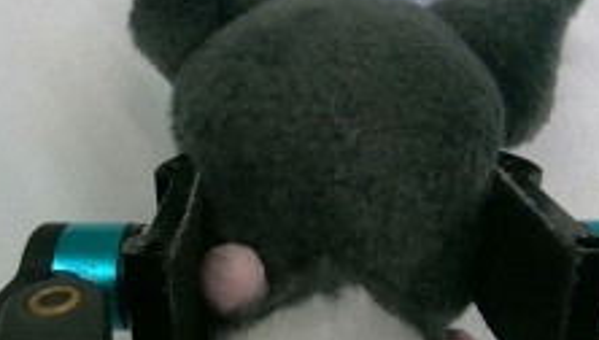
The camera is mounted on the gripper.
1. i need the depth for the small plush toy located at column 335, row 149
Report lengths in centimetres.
8.1 cm
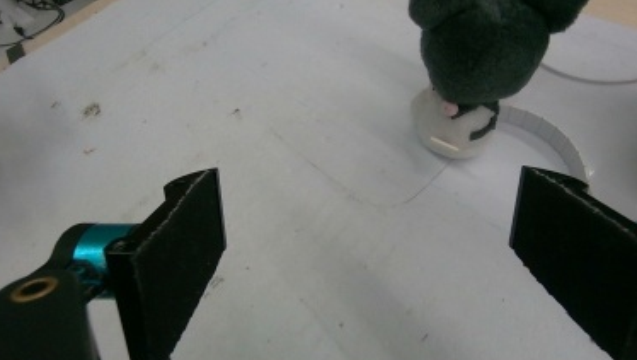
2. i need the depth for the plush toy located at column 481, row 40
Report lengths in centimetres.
16.8 cm
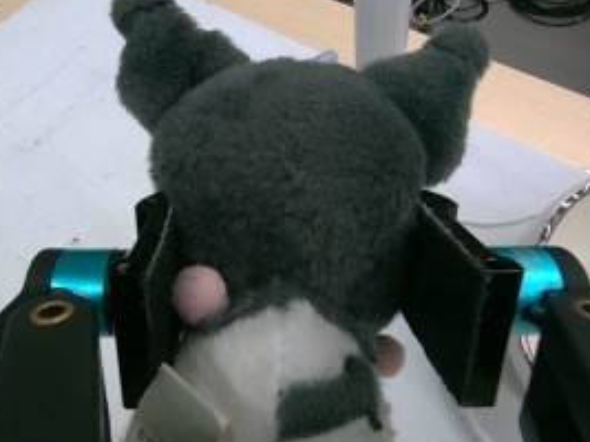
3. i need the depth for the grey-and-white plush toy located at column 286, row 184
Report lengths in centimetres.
8.3 cm
